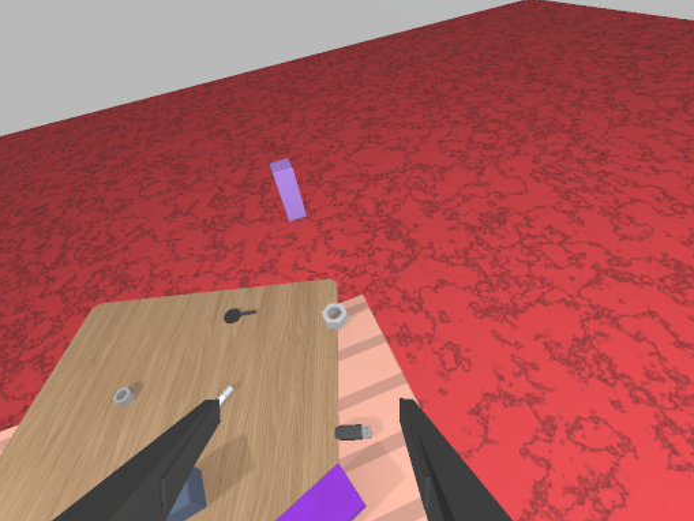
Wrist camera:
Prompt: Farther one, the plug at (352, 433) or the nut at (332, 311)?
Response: nut

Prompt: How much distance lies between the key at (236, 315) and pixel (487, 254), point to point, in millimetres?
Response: 1251

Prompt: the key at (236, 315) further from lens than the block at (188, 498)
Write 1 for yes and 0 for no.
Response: 1

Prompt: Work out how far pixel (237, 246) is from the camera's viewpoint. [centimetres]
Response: 171.3

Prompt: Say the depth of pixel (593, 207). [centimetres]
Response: 154.7

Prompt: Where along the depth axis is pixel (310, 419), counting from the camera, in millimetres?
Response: 372

